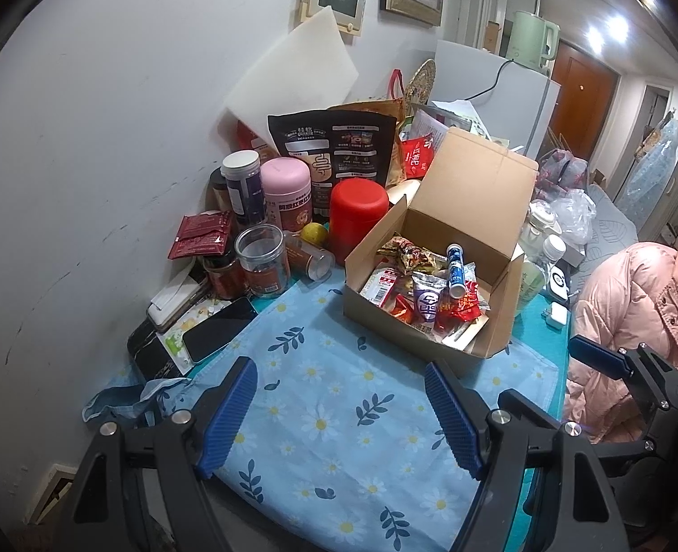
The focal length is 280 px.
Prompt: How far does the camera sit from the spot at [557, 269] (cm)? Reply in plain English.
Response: Roughly 51.7 centimetres.

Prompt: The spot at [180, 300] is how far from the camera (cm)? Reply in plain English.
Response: 44.8 centimetres.

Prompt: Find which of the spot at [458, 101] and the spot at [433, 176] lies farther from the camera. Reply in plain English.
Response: The spot at [458, 101], it's more distant.

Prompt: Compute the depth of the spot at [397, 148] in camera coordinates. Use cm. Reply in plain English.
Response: It's 52.3 centimetres away.

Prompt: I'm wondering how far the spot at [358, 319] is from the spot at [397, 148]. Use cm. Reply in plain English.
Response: Approximately 35.8 centimetres.

